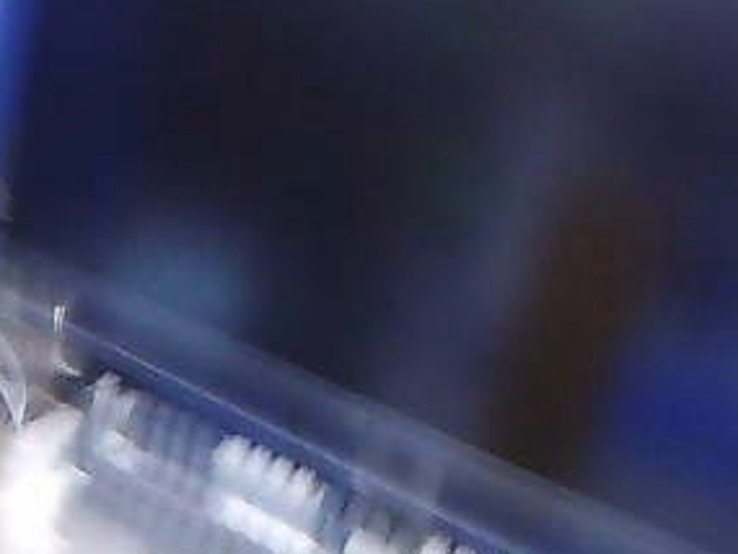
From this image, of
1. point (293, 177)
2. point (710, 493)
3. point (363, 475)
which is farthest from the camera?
point (363, 475)

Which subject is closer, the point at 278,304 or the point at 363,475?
the point at 278,304

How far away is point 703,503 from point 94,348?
1.586 feet

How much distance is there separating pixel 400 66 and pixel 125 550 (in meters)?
0.367

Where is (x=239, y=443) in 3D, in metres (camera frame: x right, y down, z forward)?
(-0.093, 0.120, 0.872)

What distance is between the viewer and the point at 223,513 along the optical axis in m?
0.813

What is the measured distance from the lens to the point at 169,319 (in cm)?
76.1

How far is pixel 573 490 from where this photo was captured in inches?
25.50

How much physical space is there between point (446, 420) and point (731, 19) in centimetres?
27.7

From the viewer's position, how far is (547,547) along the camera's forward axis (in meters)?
0.783

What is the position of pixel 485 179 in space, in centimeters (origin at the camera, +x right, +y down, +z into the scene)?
(6.2, -5.1, 61.9)

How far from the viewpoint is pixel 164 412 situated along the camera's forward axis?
904 mm

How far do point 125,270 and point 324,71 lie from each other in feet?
0.683

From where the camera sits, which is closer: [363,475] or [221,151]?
[221,151]

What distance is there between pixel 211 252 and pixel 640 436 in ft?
0.924

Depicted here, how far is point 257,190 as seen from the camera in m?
0.697

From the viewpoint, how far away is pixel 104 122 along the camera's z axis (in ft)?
2.436

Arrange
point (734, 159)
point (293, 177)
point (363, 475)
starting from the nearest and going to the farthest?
point (734, 159)
point (293, 177)
point (363, 475)

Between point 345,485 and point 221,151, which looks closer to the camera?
point 221,151

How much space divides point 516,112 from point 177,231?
0.245 metres

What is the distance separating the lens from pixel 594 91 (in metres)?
0.574

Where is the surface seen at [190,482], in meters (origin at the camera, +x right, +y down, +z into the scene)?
(-0.123, 0.141, 0.837)

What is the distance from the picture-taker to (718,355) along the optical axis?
0.582m
